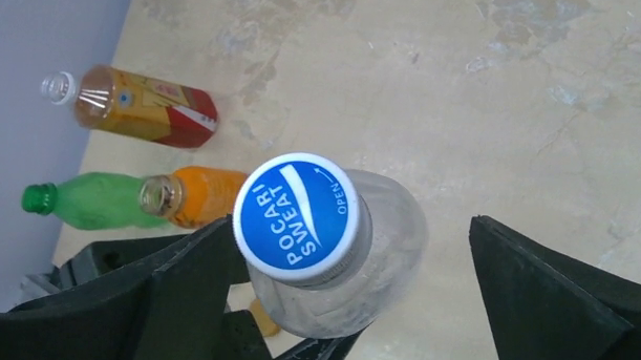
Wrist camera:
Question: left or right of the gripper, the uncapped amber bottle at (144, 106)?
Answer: Left

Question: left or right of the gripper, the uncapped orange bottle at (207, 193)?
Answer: Left

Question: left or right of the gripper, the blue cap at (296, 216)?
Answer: Left

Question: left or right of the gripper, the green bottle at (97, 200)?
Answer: Left

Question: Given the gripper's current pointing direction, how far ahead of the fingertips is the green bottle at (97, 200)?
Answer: Approximately 20.9 centimetres

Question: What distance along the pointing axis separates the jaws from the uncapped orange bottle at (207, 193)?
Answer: Approximately 19.7 centimetres

